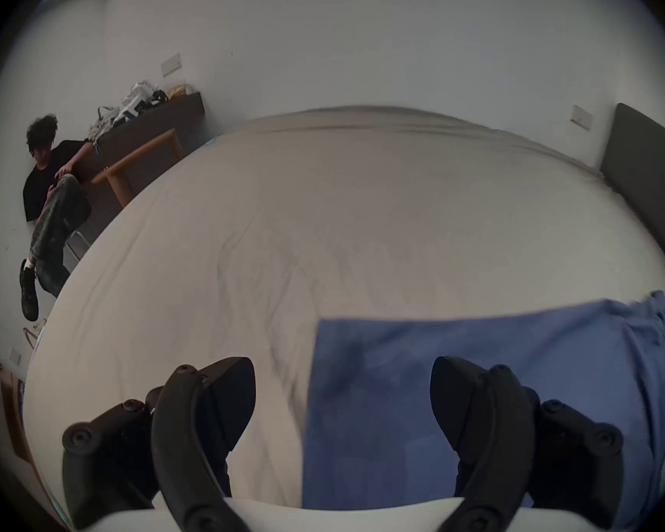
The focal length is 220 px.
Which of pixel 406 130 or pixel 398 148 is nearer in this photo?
pixel 398 148

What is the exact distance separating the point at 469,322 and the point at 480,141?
0.66 meters

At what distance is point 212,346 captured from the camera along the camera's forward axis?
16.8 cm

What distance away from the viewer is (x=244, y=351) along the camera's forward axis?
16.5 cm

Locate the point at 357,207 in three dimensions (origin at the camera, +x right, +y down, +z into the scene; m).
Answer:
(0.034, -0.079, 0.286)

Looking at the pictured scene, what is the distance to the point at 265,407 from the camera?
0.14 m

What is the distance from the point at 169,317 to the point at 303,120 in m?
0.79

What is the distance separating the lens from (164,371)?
5.92 inches

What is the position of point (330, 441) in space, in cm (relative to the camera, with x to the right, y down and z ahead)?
(-0.3, 11.8, 11.7)

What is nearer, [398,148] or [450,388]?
[450,388]

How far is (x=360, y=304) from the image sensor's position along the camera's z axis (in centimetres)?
18.8

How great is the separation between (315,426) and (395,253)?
17.8 cm

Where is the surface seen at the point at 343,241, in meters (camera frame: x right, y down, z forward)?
(0.012, -0.028, 0.244)

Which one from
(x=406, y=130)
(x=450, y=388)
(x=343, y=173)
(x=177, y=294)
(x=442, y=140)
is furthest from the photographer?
(x=406, y=130)

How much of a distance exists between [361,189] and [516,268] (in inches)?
9.47

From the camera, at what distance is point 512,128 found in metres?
0.64

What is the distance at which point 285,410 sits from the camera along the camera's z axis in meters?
0.13

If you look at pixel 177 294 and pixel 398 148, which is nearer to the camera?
pixel 177 294

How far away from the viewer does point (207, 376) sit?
0.223 feet

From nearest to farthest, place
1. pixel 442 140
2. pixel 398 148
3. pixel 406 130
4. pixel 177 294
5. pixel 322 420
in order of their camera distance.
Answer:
pixel 322 420 → pixel 177 294 → pixel 398 148 → pixel 442 140 → pixel 406 130

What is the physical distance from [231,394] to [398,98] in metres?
1.05

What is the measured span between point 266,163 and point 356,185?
0.755 feet

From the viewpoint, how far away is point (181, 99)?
71.1cm
